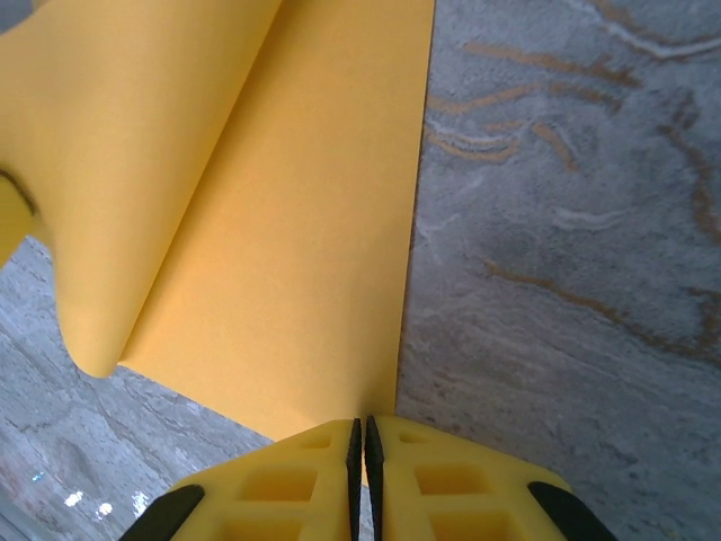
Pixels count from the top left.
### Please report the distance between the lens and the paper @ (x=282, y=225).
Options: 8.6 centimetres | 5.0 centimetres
8.6 centimetres

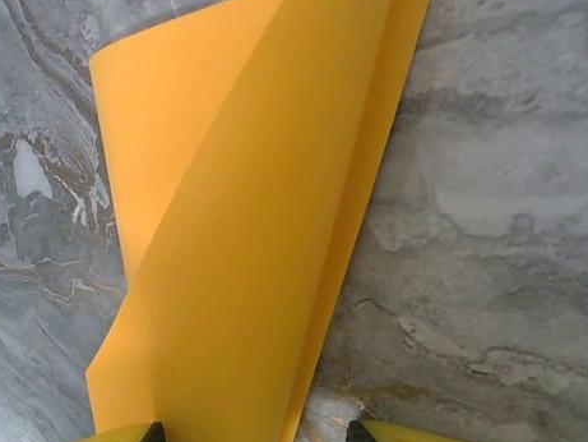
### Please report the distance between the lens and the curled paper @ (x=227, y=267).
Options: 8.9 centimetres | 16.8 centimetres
8.9 centimetres

